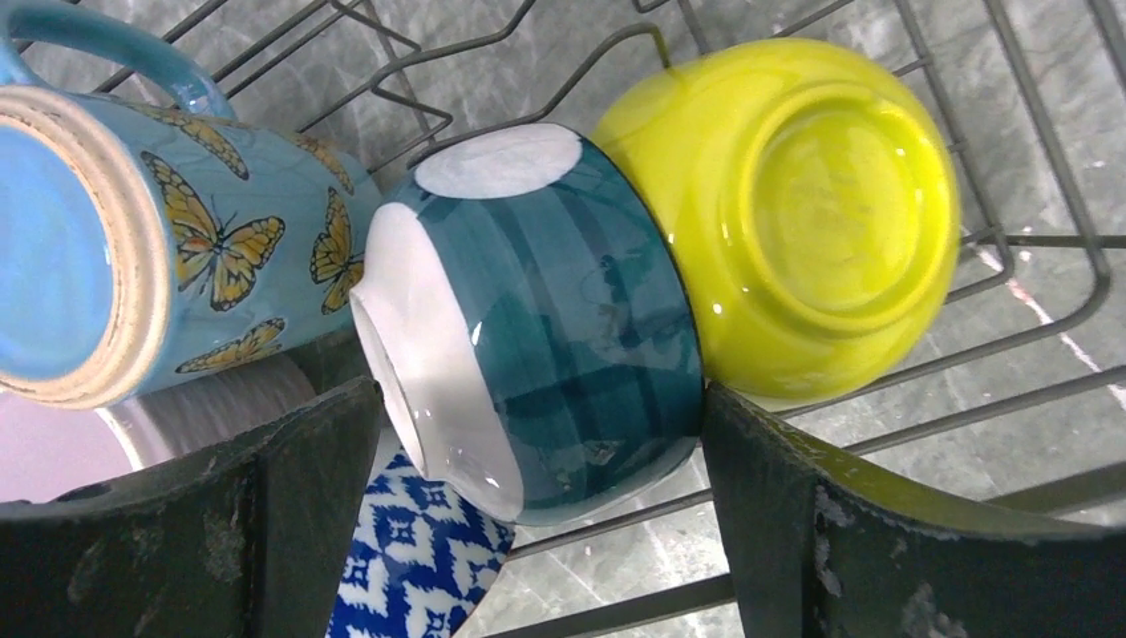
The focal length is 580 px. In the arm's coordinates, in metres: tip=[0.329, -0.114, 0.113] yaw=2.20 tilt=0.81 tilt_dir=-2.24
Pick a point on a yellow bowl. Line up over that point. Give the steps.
Yellow bowl: at (797, 214)
Spot straight below the gripper: (538, 389)
Gap right in the image ~ 0.061 m
Gap up in the image ~ 0.045 m
Image right, in the arm's axes = (cos(yaw), sin(yaw)) = (cos(2.20), sin(2.20)) = (-0.589, 0.808)
Image up, in the arm's axes = (-sin(yaw), cos(yaw)) = (-0.808, -0.589)
Move = gap right * image right + gap up * image up = 0.061 * (-0.589, 0.808) + 0.045 * (-0.808, -0.589) = (-0.072, 0.023) m
Goal = tip + move = (0.329, -0.114) + (-0.072, 0.023) = (0.257, -0.091) m
Distance to move = sqrt((-0.072)**2 + 0.023**2) = 0.076 m
Lined up already (within 0.02 m)? 0.076 >= 0.02, so no
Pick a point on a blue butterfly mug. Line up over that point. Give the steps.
Blue butterfly mug: at (226, 253)
Spot straight below the gripper: (538, 389)
Gap right in the image ~ -0.088 m
Gap up in the image ~ 0.034 m
Image right, in the arm's axes = (cos(yaw), sin(yaw)) = (cos(2.20), sin(2.20)) = (-0.589, 0.808)
Image up, in the arm's axes = (-sin(yaw), cos(yaw)) = (-0.808, -0.589)
Move = gap right * image right + gap up * image up = -0.088 * (-0.589, 0.808) + 0.034 * (-0.808, -0.589) = (0.024, -0.091) m
Goal = tip + move = (0.329, -0.114) + (0.024, -0.091) = (0.353, -0.205) m
Distance to move = sqrt(0.024**2 + (-0.091)**2) = 0.094 m
Lined up already (within 0.02 m)? 0.094 >= 0.02, so no
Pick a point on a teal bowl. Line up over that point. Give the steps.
Teal bowl: at (571, 332)
Spot straight below the gripper: (538, 389)
Gap right in the image ~ 0.015 m
Gap up in the image ~ 0.019 m
Image right, in the arm's axes = (cos(yaw), sin(yaw)) = (cos(2.20), sin(2.20)) = (-0.589, 0.808)
Image up, in the arm's axes = (-sin(yaw), cos(yaw)) = (-0.808, -0.589)
Move = gap right * image right + gap up * image up = 0.015 * (-0.589, 0.808) + 0.019 * (-0.808, -0.589) = (-0.024, 0.001) m
Goal = tip + move = (0.329, -0.114) + (-0.024, 0.001) = (0.305, -0.113) m
Distance to move = sqrt((-0.024)**2 + 0.001**2) = 0.024 m
Lined up already (within 0.02 m)? 0.024 >= 0.02, so no
